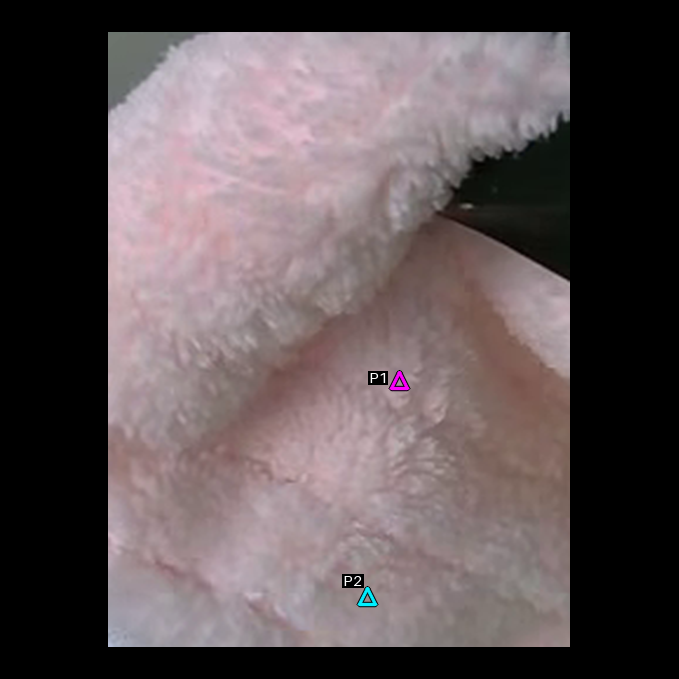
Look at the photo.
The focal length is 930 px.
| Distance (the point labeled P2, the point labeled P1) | 0.03 m. |
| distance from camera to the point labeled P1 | 0.10 m. |
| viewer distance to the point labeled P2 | 0.11 m. |
